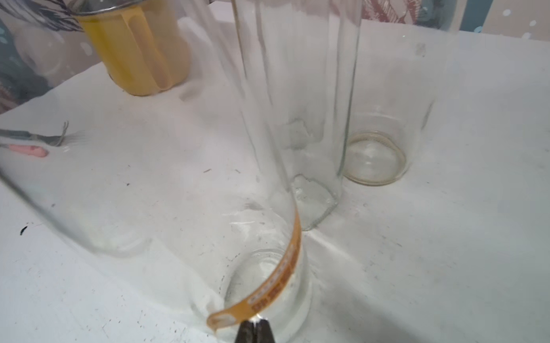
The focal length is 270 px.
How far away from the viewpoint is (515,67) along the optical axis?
367mm

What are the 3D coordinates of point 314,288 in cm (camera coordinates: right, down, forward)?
(3.0, 8.5, 20.6)

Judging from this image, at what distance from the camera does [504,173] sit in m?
0.261

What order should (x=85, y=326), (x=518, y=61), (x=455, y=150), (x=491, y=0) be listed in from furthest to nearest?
(x=491, y=0), (x=518, y=61), (x=455, y=150), (x=85, y=326)

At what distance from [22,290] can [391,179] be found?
36.0cm

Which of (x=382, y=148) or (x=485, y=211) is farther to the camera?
(x=382, y=148)

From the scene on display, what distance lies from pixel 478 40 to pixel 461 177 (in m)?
0.271

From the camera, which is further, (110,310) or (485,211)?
(485,211)

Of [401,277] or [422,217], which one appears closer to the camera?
[401,277]

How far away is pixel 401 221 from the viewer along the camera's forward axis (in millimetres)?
238

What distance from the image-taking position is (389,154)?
0.943ft

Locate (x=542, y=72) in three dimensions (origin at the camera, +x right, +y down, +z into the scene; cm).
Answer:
(32.2, -11.1, 35.4)

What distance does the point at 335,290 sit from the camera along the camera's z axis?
20.5 cm

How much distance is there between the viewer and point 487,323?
0.184 meters

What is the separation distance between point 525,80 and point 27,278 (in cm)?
58.3

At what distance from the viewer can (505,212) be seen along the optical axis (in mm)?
236

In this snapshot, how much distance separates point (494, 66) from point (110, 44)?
20.47 inches

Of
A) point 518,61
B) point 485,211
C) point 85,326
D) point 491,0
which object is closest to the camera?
point 85,326

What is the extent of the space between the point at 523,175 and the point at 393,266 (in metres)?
0.152

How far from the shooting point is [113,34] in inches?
14.26

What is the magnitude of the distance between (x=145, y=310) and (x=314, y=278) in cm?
13.9

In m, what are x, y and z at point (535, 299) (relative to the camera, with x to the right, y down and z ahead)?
(0.174, 0.081, 0.191)

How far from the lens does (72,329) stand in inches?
7.89
